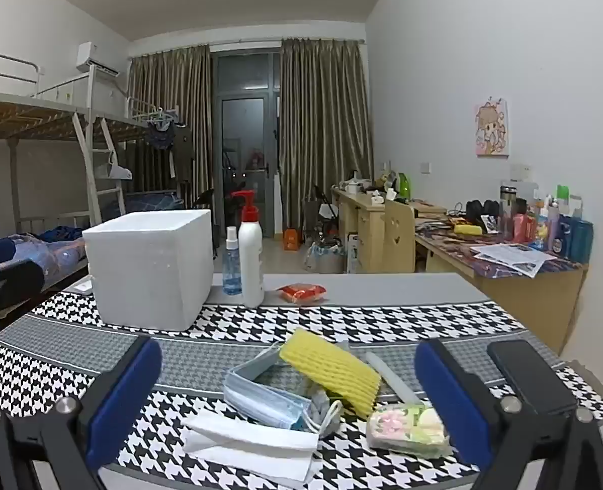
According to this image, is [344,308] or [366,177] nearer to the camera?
[344,308]

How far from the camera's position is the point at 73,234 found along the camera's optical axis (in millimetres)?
1689

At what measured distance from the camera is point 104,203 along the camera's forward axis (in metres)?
3.160

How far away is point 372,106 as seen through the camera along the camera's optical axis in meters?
3.664

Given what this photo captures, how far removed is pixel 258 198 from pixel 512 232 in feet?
11.427

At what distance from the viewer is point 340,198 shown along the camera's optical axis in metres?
3.158

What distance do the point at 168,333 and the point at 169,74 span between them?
425.8cm

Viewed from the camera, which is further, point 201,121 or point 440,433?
point 201,121

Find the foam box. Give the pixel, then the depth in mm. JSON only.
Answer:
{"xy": [148, 268], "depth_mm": 405}

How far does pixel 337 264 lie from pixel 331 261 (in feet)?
0.230

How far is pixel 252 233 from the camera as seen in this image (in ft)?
1.641

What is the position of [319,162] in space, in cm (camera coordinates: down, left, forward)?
(-106.8, -23.8, 388.4)

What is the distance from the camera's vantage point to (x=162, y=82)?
3536 mm

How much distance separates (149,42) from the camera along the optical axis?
338.7 centimetres

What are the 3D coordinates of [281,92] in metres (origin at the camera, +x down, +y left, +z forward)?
(-1.986, 0.244, 3.674)

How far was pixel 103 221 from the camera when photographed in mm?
2836

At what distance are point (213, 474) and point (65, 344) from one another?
1.099ft

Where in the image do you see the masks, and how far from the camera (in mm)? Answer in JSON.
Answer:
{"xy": [266, 398], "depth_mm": 268}

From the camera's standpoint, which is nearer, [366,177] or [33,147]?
[33,147]
